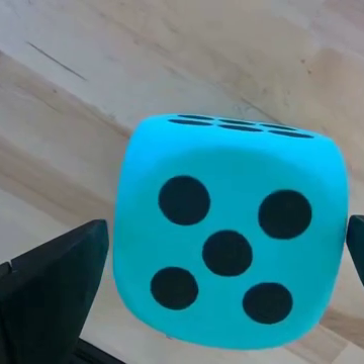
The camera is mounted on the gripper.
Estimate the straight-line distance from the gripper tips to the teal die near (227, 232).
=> Approx. 0.4 centimeters
